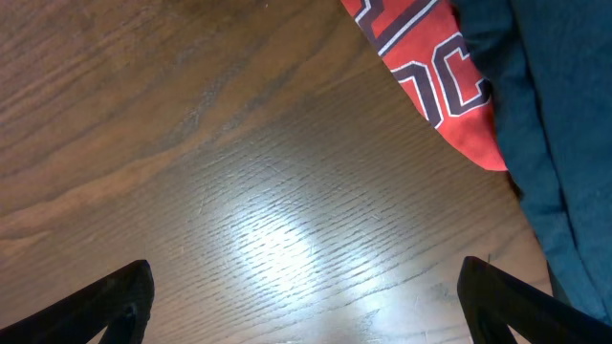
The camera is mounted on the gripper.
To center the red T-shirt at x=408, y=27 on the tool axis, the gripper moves 0.06 metres right and 0.07 metres up.
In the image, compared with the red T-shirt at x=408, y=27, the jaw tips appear lower.
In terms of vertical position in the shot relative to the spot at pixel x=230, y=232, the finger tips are further down.
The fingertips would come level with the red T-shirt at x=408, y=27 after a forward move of 0.13 metres.
